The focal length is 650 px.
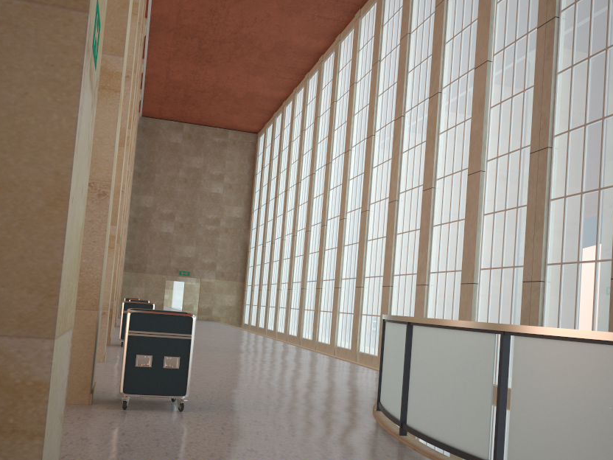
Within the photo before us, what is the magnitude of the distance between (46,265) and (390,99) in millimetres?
26135

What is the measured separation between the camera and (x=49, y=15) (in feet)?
13.6

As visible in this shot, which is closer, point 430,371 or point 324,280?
point 430,371

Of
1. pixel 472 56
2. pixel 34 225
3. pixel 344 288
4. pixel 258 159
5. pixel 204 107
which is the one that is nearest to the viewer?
pixel 34 225

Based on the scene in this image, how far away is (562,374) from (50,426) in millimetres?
4869

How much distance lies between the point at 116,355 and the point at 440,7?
16.9 metres

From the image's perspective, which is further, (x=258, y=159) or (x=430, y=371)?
(x=258, y=159)

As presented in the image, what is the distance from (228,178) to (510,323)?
43.8m

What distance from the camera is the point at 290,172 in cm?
4612

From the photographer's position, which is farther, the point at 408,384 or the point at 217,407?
the point at 217,407

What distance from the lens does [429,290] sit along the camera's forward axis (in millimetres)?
23040

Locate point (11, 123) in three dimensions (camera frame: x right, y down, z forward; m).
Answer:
(-1.80, -0.65, 4.03)

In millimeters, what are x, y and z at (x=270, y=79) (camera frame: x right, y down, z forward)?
(-2473, -10356, 45810)

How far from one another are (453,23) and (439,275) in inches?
357

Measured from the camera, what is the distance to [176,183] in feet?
190

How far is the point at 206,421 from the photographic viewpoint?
31.1 feet

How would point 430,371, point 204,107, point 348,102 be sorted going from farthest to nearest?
1. point 204,107
2. point 348,102
3. point 430,371

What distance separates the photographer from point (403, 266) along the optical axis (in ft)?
83.7

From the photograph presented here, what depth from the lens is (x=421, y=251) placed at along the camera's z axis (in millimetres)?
23778

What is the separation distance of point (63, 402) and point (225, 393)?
25.3 ft

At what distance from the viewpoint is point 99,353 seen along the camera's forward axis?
1645 cm

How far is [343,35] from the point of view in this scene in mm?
36814

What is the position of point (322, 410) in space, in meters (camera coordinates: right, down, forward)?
(0.28, 3.19, 11.38)
